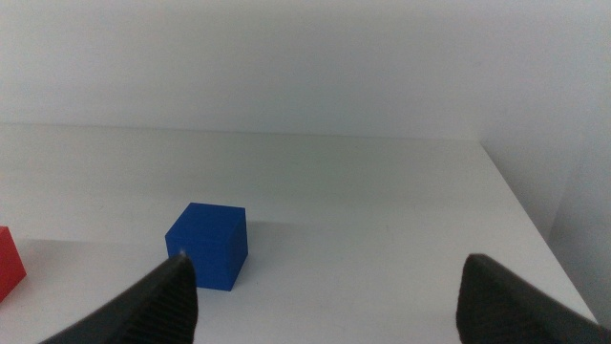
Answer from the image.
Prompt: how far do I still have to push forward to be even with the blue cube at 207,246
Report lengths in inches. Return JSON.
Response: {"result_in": 7.7}

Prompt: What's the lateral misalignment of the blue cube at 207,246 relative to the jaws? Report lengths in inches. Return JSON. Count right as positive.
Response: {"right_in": -3.2}

